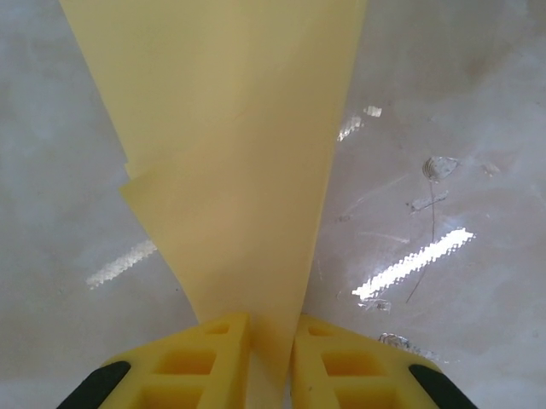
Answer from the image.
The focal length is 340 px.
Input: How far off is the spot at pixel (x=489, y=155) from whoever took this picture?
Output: about 9.6 centimeters
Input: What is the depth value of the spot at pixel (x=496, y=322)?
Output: about 10.0 centimeters
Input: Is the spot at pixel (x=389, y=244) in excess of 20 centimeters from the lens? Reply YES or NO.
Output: NO
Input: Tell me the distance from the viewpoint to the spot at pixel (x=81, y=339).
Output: about 10.2 centimeters
